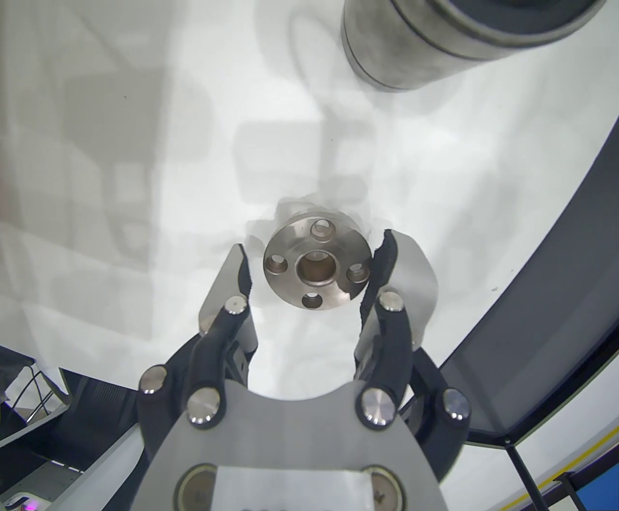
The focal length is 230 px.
[request] What's the depth to the metal cylinder located at (434, 44)?
[reply] ~4.7 centimeters.
[request] In this image, is the small round metal flange located at (317, 267) narrower than 2 centimeters? (yes/no)
[reply] No.
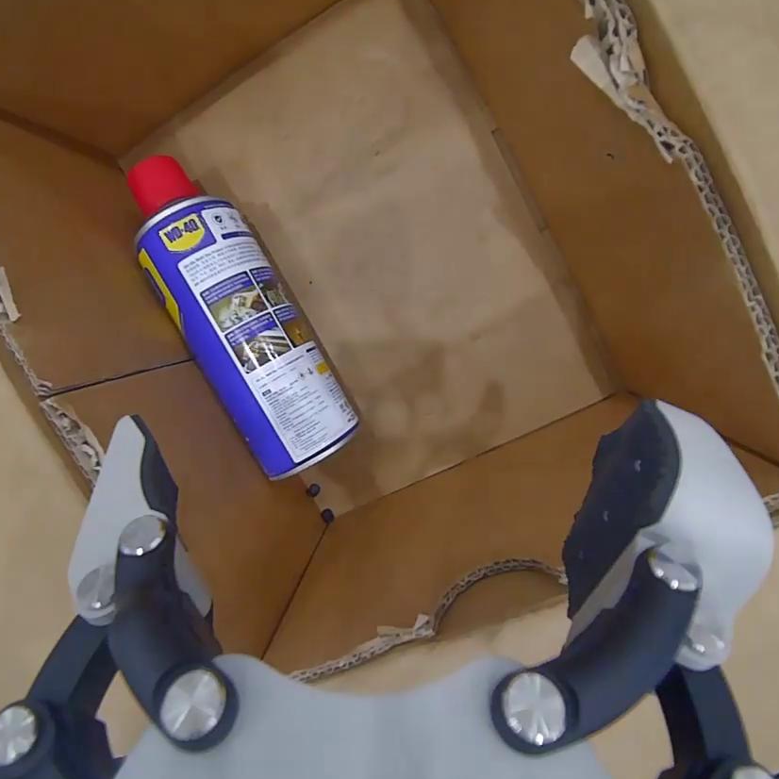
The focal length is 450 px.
[request] What's the depth to the spray can located at (240, 331)?
[reply] ~23.9 centimeters.
[request] In this image, is the spray can located at (240, 331) narrower than 3.2 centimeters? (yes/no)
[reply] No.
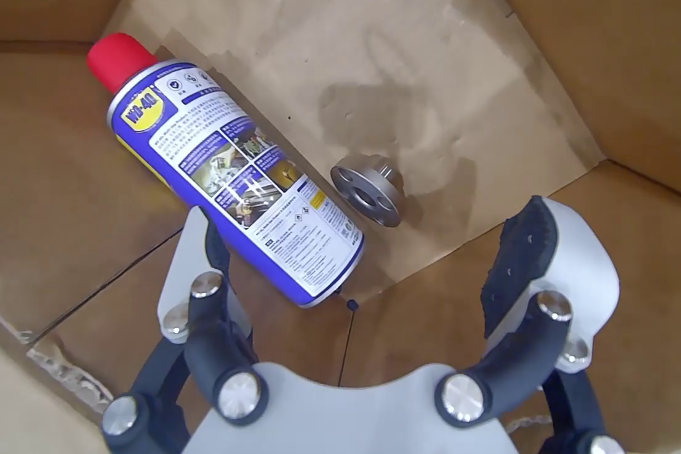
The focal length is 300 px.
[request] What's the depth to the can located at (227, 169)?
[reply] ~15.6 centimeters.
[request] In this image, is the flange located at (368, 193) narrower than 4 centimeters? (yes/no)
[reply] No.
